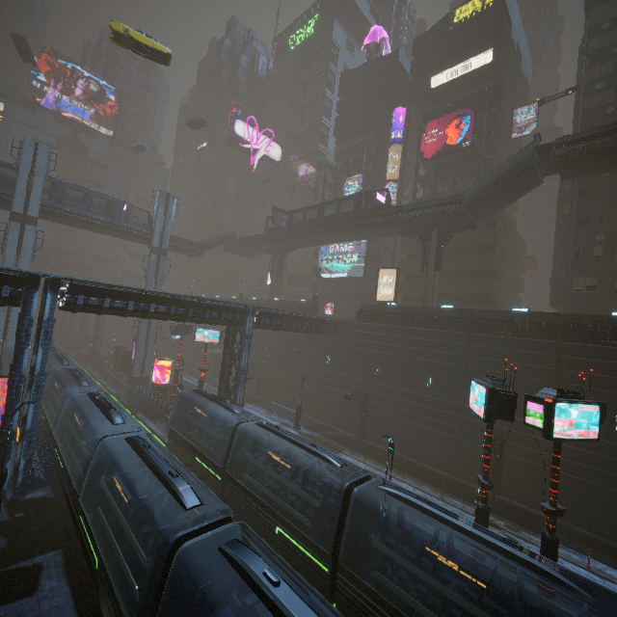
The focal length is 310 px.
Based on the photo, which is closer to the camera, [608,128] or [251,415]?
[608,128]

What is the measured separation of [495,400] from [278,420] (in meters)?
25.5

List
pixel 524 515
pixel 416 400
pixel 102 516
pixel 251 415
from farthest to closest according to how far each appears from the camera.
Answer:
pixel 251 415 > pixel 416 400 > pixel 524 515 > pixel 102 516

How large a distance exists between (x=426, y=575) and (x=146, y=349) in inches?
1649

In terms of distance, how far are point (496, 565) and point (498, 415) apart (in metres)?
5.16

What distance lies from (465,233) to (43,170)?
48.9 metres

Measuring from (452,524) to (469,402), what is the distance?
21.3ft

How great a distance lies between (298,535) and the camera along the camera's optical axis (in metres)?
13.5

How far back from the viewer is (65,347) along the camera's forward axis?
67.8 metres

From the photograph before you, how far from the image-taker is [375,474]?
950 inches

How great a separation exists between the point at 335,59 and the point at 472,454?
7930 centimetres

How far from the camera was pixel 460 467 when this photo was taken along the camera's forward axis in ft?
83.7

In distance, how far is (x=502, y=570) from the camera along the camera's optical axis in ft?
50.7

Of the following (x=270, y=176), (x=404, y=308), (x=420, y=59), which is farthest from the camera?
(x=270, y=176)

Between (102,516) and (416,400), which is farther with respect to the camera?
(416,400)

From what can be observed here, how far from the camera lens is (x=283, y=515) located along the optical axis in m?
14.4

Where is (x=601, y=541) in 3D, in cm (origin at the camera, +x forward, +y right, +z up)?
(1888, 1790, -1424)

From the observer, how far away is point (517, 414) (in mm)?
23266

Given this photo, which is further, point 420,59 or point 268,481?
point 420,59

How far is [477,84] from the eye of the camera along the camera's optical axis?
130ft

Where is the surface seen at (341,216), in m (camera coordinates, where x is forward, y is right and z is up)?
(38.44, 4.14, 11.47)

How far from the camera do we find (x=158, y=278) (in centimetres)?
4331

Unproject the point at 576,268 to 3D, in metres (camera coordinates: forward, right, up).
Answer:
(29.00, 25.24, 3.76)
